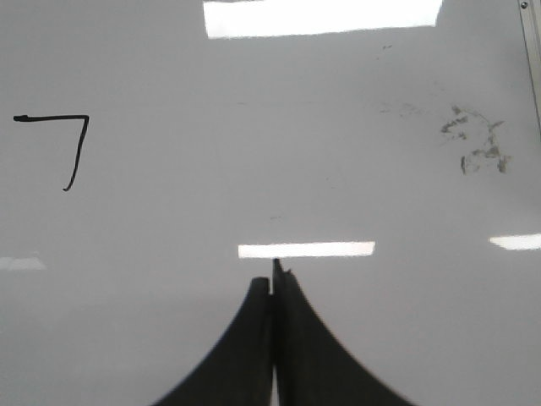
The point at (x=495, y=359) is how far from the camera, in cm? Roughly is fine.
About 32 cm.

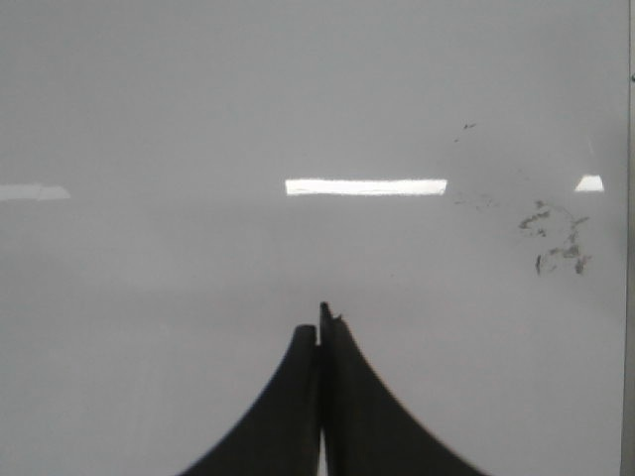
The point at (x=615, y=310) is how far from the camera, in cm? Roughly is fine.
About 38 cm.

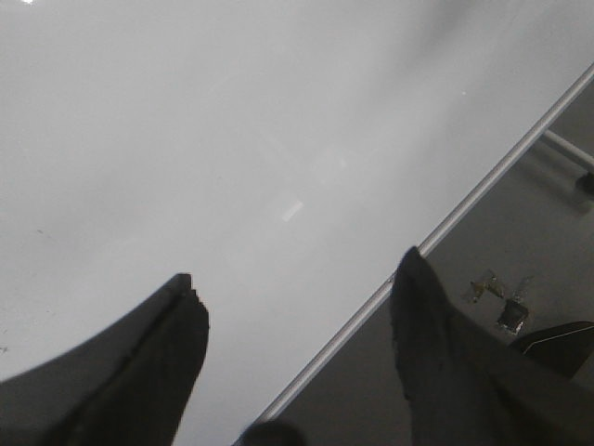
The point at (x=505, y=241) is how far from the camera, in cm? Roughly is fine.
About 116 cm.

